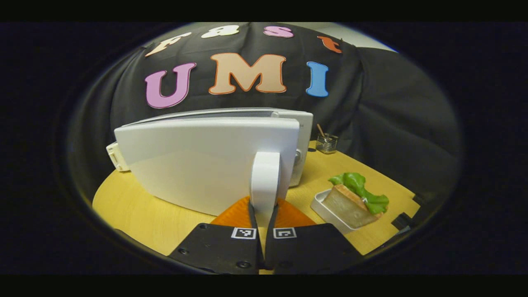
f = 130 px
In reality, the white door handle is 23mm wide.
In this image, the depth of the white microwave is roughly 251mm.
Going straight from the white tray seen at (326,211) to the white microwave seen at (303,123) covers 198mm.
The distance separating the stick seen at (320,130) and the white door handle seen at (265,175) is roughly 606mm.
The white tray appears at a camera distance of 200mm.
